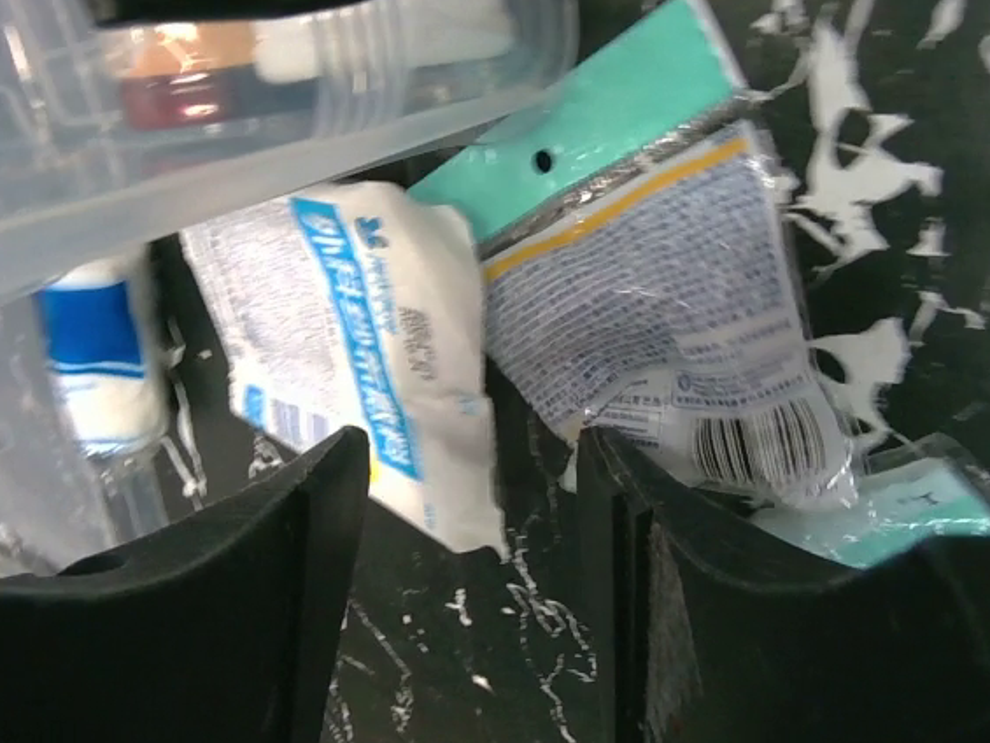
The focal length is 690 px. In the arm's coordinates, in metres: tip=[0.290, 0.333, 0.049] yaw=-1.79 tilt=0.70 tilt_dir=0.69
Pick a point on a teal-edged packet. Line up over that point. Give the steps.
Teal-edged packet: at (666, 74)
Spot straight below the gripper: (528, 393)
Gap right in the image ≈ 0.025 m
Gap up in the image ≈ 0.073 m
Image right, in the arm's axes = (cos(yaw), sin(yaw)) = (cos(-1.79), sin(-1.79)) = (-0.217, -0.976)
Image up, in the arm's axes = (-sin(yaw), cos(yaw)) = (0.976, -0.217)
Move = gap right × image right + gap up × image up = 0.025 × (-0.217, -0.976) + 0.073 × (0.976, -0.217) = (0.066, -0.040) m
Goal = tip + move = (0.290, 0.333) + (0.066, -0.040) = (0.356, 0.293) m
Distance to move = √(0.066² + (-0.040)²) = 0.077 m
Lined up before the move (within 0.02 m)? 0.077 ≥ 0.02, so no
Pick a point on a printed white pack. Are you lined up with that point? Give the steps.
Printed white pack: at (342, 290)
Spot straight below the gripper: (528, 393)
Gap right in the image ≈ -0.041 m
Gap up in the image ≈ 0.024 m
Image right, in the arm's axes = (cos(yaw), sin(yaw)) = (cos(-1.79), sin(-1.79)) = (-0.217, -0.976)
Image up, in the arm's axes = (-sin(yaw), cos(yaw)) = (0.976, -0.217)
Move = gap right × image right + gap up × image up = -0.041 × (-0.217, -0.976) + 0.024 × (0.976, -0.217) = (0.032, 0.035) m
Goal = tip + move = (0.290, 0.333) + (0.032, 0.035) = (0.322, 0.368) m
Distance to move = √(0.032² + 0.035²) = 0.047 m
Lined up (within 0.02 m)? 0.047 ≥ 0.02, so no
